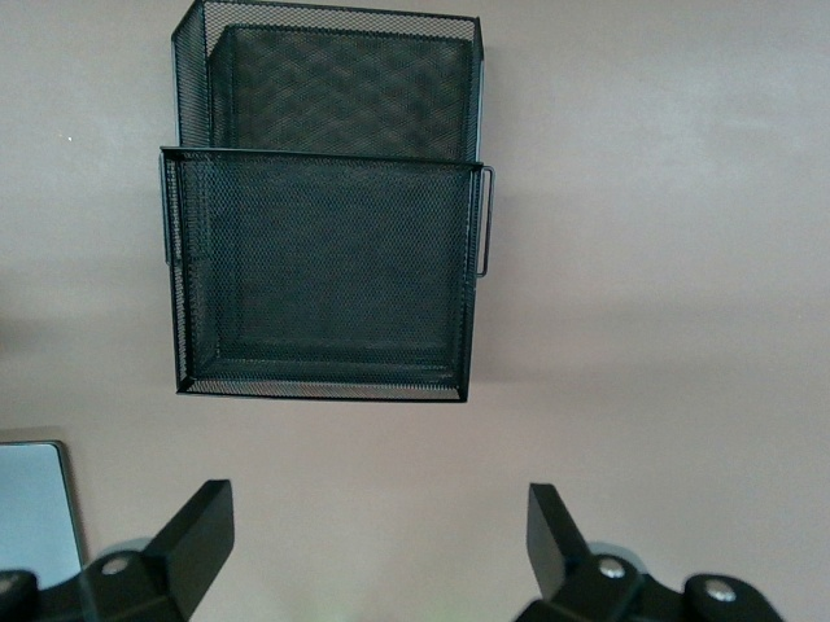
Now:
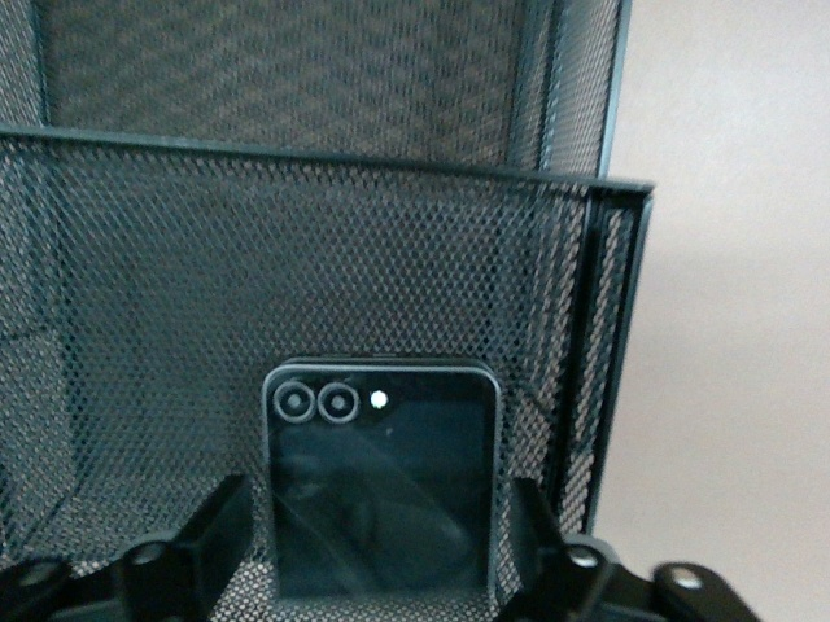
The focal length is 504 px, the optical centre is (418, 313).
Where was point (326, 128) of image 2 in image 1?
[366, 146]
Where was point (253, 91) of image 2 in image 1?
[330, 128]
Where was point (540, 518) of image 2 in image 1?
on the gripper
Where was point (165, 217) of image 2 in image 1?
[289, 191]
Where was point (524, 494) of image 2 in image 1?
on the gripper
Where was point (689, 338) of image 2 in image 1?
[568, 254]
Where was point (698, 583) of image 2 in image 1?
on the gripper
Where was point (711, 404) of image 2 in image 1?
[586, 293]
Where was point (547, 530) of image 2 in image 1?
on the gripper
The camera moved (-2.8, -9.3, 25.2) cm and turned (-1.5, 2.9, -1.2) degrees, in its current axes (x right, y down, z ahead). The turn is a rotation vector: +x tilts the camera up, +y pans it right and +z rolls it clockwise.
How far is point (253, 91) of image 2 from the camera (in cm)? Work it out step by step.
In image 1: (330, 128)
Lens distortion: small
Without the rotation = (330, 128) rotated by (1.5, -2.9, 1.2) degrees = (307, 109)
Shift in x = 307 - 253 = 54 px
Pixels from centre = 307 - 418 = -111 px
Depth = (focal length * move right - pixels from centre * move ahead) / shift = (504 * (-2.8) - (-111) * 25.2) / 54 = (-1411.2 - (-2797.2)) / 54 = 1386 / 54 = 25.7 cm
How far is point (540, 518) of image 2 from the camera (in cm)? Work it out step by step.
In image 1: it moves with the camera, so can't triangulate
Depth by eye: about 12.5 cm
